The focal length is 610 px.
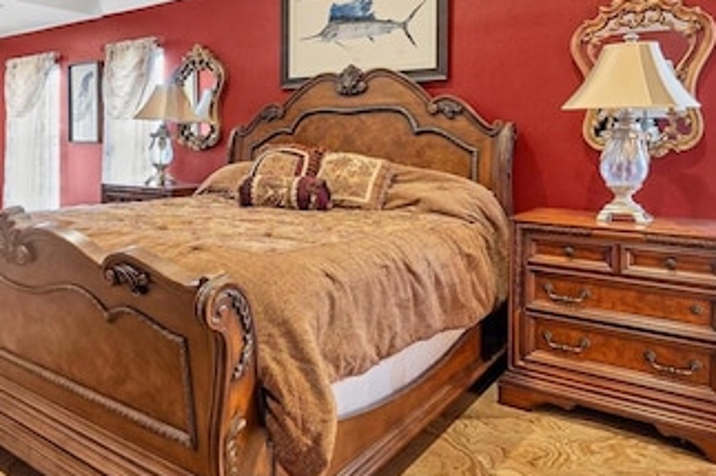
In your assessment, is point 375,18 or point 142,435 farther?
point 375,18

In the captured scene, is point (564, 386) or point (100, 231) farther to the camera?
point (564, 386)

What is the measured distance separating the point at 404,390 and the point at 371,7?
8.15ft

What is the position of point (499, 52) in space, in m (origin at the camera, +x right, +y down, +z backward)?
(0.79, -1.08, -3.51)

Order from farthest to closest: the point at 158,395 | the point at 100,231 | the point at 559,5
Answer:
the point at 559,5 → the point at 100,231 → the point at 158,395

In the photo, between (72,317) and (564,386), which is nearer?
(72,317)

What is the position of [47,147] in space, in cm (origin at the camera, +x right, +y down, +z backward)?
(-327, -95, -593)

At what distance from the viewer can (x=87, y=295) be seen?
1802 millimetres

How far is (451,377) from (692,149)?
1.60m

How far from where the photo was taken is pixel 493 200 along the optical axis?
10.6ft

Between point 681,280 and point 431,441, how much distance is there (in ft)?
3.88

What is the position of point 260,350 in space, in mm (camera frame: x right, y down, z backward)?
(-260, 282, -1601)

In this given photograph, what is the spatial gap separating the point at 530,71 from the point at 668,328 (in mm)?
1485

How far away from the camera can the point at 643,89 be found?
104 inches

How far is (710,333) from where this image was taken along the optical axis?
2665 millimetres

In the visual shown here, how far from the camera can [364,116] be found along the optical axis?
151 inches

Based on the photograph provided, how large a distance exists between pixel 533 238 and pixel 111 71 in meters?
4.03

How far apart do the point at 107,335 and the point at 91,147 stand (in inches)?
173

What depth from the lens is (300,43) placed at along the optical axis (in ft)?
13.4

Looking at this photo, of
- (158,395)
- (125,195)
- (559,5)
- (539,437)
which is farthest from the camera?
(125,195)

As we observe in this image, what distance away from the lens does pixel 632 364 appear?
9.28ft

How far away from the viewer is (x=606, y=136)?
128 inches

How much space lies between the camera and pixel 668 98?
2.66m
